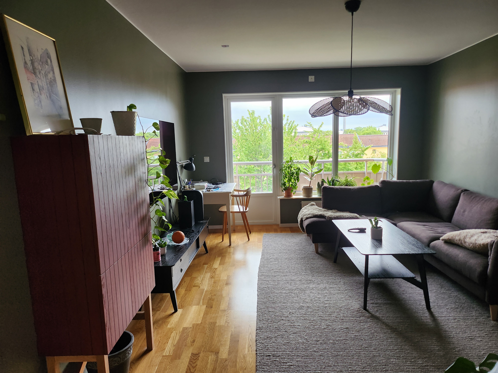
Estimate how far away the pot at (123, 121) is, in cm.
216.8
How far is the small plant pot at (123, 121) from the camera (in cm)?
216.8
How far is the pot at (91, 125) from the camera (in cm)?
182.5
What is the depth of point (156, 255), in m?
2.93
